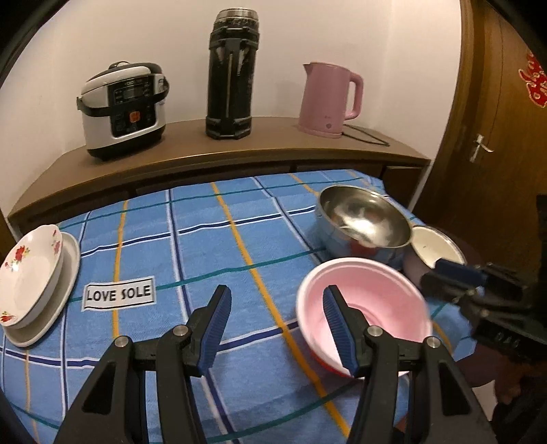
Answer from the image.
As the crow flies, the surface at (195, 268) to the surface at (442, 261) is 26.2 cm.
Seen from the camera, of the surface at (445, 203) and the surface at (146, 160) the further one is the surface at (445, 203).
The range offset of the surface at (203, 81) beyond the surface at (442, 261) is 38.9 cm.
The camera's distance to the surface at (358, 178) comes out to 46.3 cm.
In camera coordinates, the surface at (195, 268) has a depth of 21.9 cm.
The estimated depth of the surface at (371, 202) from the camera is 27.8 cm.
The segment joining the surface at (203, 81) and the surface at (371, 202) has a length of 67.5 cm.
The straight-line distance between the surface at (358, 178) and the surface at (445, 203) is 71.4 cm.
